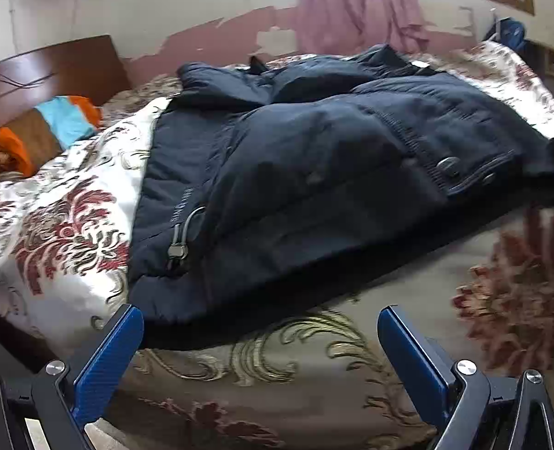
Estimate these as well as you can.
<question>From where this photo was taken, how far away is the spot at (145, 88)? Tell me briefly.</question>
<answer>About 1.281 m.</answer>
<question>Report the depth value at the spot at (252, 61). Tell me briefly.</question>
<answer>Roughly 0.556 m from the viewpoint.</answer>
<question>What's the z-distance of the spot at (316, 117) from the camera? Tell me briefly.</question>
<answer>The camera is 0.187 m from the spot at (316, 117).</answer>
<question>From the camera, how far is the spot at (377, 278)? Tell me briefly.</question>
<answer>I'd say 0.183 m.</answer>
